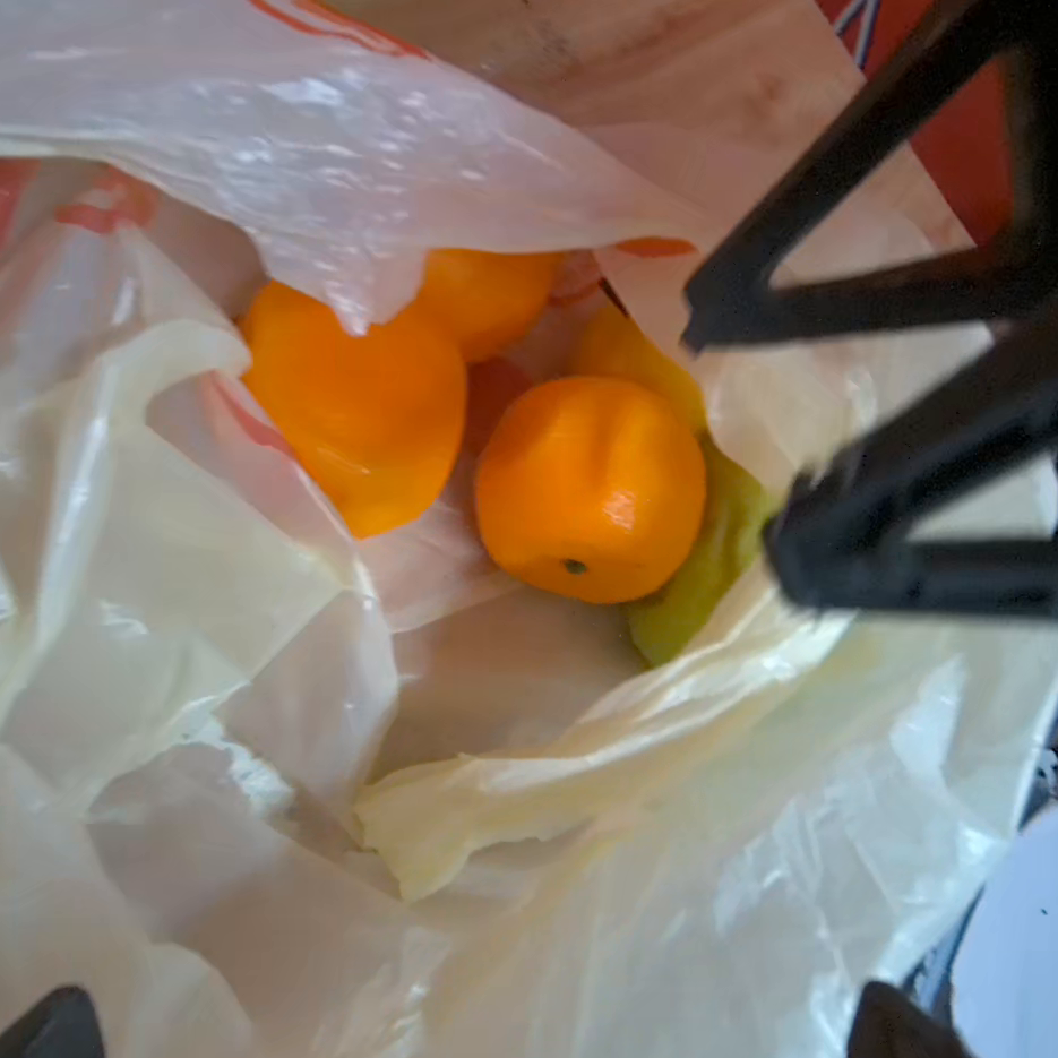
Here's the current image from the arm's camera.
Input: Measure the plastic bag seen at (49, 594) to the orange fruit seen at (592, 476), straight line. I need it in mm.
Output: approximately 146mm
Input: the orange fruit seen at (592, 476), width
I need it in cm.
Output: approximately 7.2cm
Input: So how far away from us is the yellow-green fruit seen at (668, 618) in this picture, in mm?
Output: approximately 264mm
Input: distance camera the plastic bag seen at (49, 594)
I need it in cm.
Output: approximately 15.3cm
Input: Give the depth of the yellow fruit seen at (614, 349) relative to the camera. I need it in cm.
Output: approximately 26.3cm
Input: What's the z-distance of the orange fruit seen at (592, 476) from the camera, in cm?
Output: approximately 22.8cm
